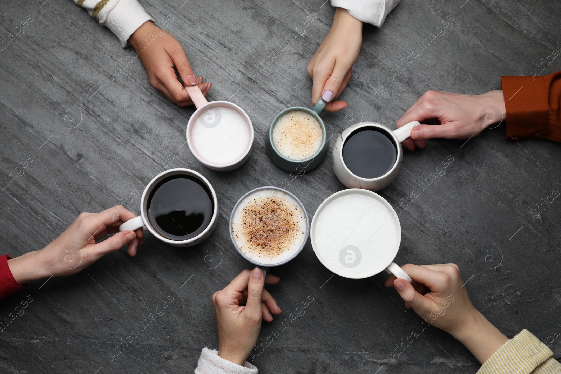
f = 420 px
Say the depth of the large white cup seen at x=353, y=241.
49.1 cm
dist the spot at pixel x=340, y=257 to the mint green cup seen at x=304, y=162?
12.2 cm
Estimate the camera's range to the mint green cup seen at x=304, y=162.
51.2 cm
